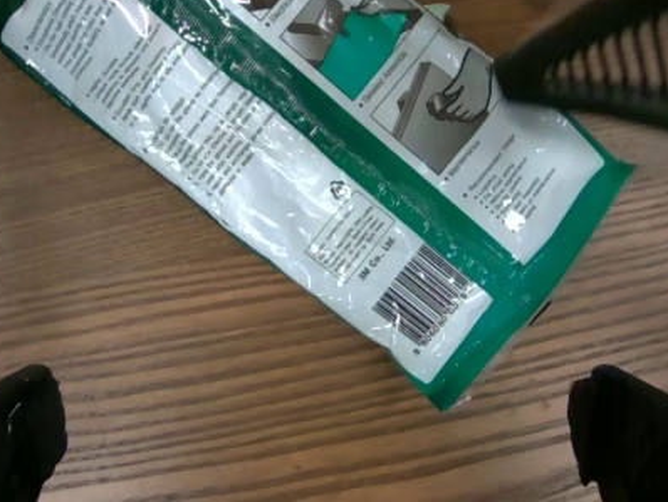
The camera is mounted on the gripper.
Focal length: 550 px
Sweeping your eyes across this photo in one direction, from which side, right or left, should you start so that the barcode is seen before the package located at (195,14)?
right
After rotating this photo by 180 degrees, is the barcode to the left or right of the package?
left
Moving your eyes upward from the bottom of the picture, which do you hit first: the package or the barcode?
the barcode
